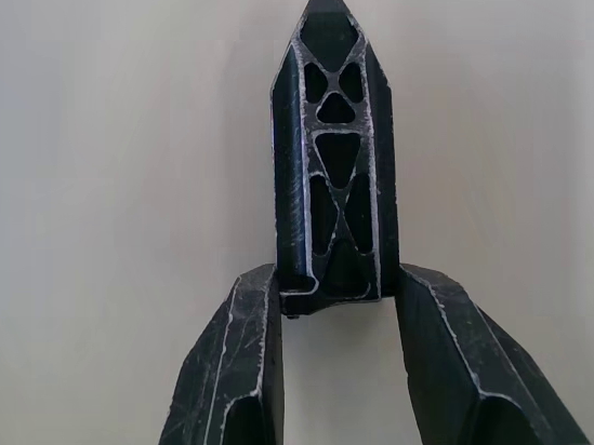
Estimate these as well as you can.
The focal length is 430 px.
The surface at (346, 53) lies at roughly 9 cm from the camera.
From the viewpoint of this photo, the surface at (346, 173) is 9 cm away.
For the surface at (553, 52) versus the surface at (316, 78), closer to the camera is the surface at (316, 78).
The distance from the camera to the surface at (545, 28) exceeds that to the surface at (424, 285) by 4 cm.
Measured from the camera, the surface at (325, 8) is 9 cm away.
